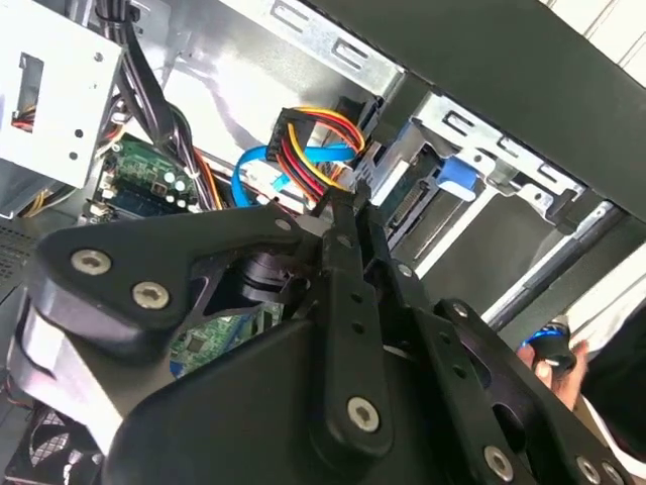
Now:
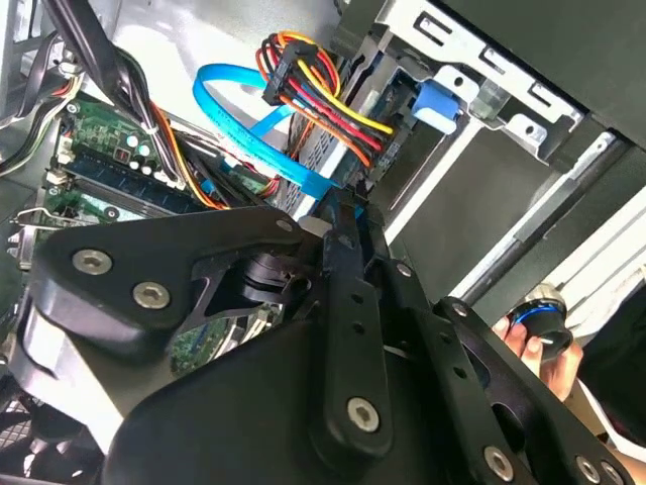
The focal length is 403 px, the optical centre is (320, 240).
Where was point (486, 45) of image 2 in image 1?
[502, 135]
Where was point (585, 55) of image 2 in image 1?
[586, 145]
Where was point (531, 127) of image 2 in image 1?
[539, 194]
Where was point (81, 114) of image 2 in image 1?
[123, 152]
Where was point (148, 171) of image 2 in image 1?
[183, 204]
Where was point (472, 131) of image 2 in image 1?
[488, 197]
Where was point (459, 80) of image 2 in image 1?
[479, 157]
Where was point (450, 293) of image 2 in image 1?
hidden
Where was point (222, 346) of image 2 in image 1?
hidden
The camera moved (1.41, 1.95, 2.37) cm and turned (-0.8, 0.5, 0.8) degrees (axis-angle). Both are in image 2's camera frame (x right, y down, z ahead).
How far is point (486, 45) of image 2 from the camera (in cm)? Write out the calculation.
Match in image 1: (502, 135)
Lens distortion: small
Without the rotation = (502, 135) rotated by (0.8, -0.5, -0.8) degrees = (497, 127)
Disparity in y = 127 - 45 = 82 px
Pixels from centre = 127 - 240 = -113 px
Depth = (focal length * move down - pixels from centre * move ahead) / disparity = (403 * 1.95 - (-113) * 2.37) / 82 = (785.85 - (-267.81)) / 82 = 1053.66 / 82 = 12.8 cm
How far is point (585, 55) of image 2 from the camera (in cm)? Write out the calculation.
Match in image 1: (586, 145)
Lens distortion: small
Without the rotation = (586, 145) rotated by (0.8, -0.5, -0.8) degrees = (581, 136)
Disparity in y = 136 - 55 = 81 px
Pixels from centre = 136 - 240 = -104 px
Depth = (focal length * move down - pixels from centre * move ahead) / disparity = (403 * 1.95 - (-104) * 2.37) / 81 = (785.85 - (-246.48)) / 81 = 1032.33 / 81 = 12.7 cm
